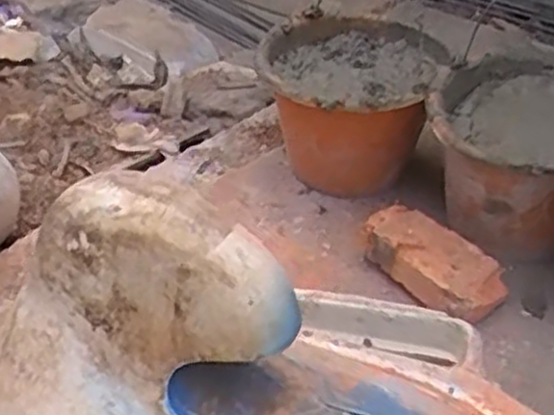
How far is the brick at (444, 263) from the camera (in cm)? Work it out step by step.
Endpoints: (366, 221), (498, 306)
True size ~ 17.3 cm
Apparent size = sqrt((498 - 366)**2 + (306 - 221)**2) = 157 px
Focal length ~ 750 px
Depth = focal length * true size / apparent size = 750 * 17.3 / 157 = 82.6 cm
